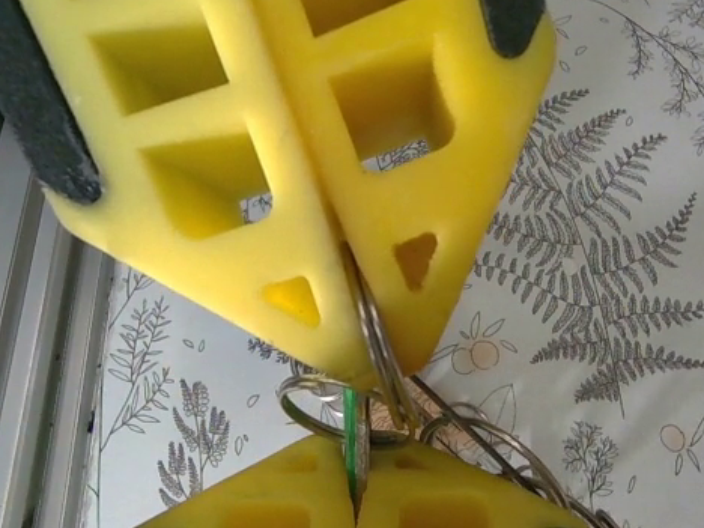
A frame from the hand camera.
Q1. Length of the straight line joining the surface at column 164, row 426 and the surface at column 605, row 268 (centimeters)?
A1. About 17.5 cm.

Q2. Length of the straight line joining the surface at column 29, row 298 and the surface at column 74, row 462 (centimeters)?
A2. About 7.2 cm.

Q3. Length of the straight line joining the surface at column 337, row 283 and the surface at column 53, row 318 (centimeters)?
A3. About 21.7 cm.

